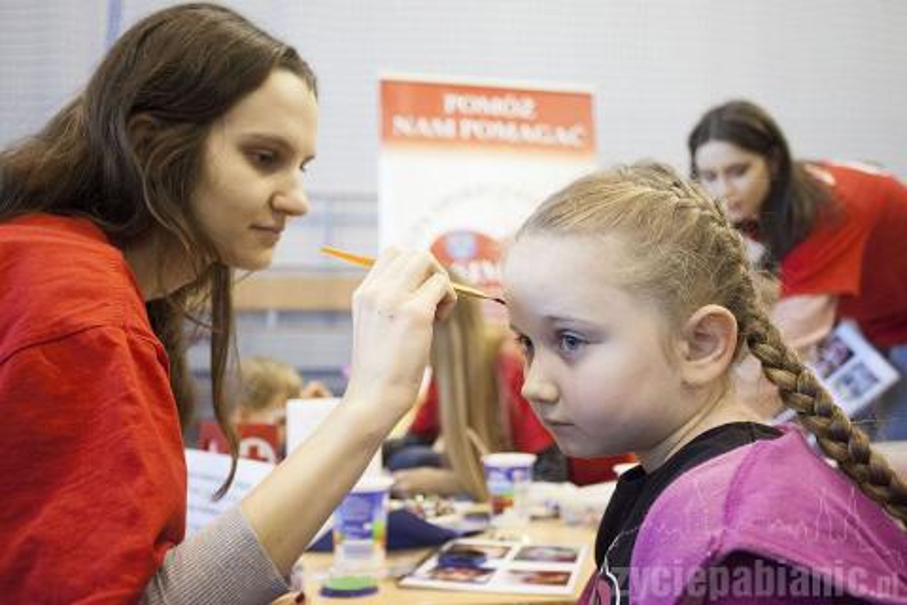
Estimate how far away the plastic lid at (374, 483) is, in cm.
123.6
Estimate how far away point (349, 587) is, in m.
1.130
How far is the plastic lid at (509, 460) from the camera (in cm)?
155.3
